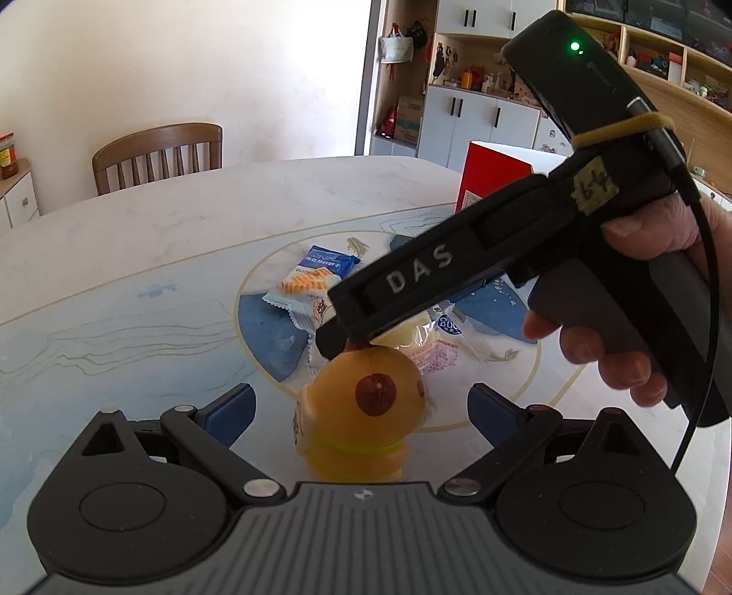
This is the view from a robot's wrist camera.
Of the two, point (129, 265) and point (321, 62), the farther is point (321, 62).
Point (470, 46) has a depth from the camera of 213.2 cm.
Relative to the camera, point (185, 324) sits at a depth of 22.3 cm.
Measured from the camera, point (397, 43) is 242.2 cm away.
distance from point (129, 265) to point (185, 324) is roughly 12.2 cm
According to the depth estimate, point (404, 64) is 257.8 cm from the camera.
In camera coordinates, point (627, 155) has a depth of 7.0 cm.
